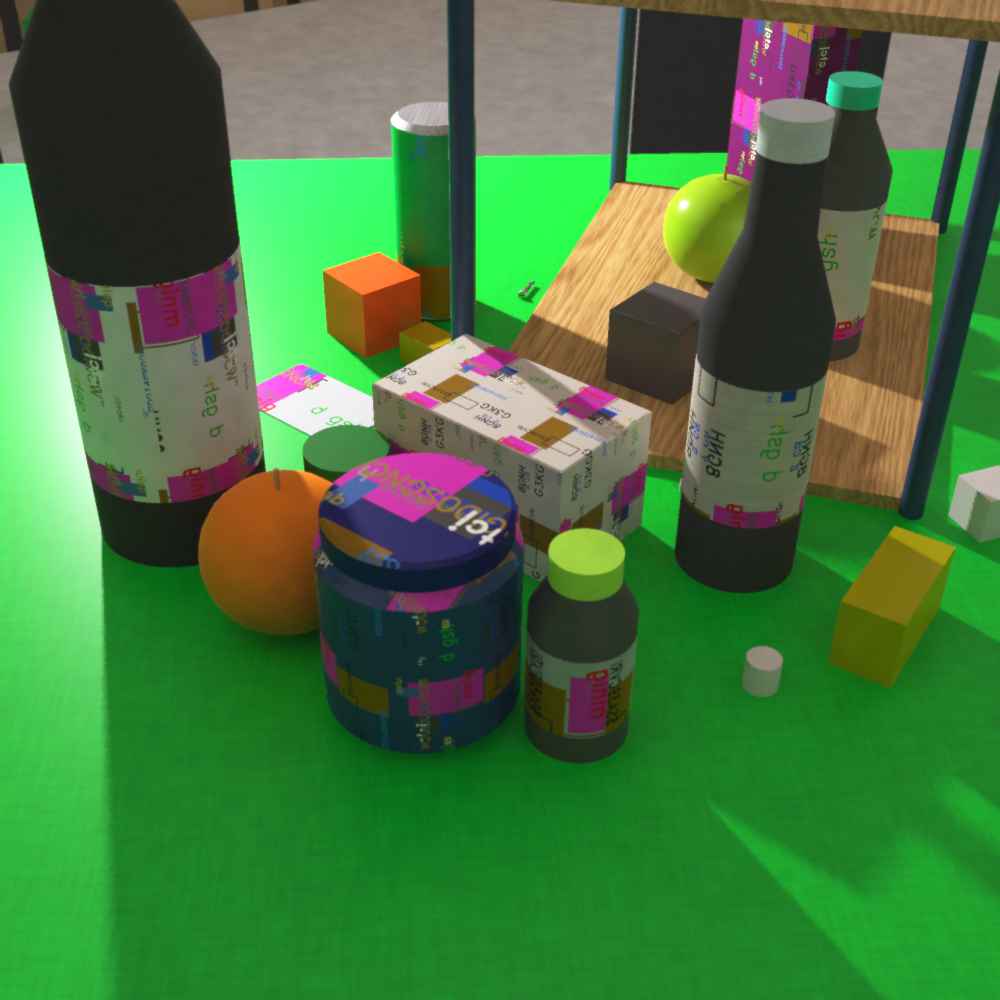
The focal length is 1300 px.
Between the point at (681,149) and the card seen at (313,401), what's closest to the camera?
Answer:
card seen at (313,401)
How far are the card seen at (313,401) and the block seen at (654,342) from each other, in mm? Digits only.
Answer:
207
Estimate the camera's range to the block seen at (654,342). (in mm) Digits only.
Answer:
758
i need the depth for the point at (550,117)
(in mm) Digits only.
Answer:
3429
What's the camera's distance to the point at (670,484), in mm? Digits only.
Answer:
719
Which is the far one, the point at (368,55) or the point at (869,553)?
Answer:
point at (368,55)
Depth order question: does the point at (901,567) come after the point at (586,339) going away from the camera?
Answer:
No
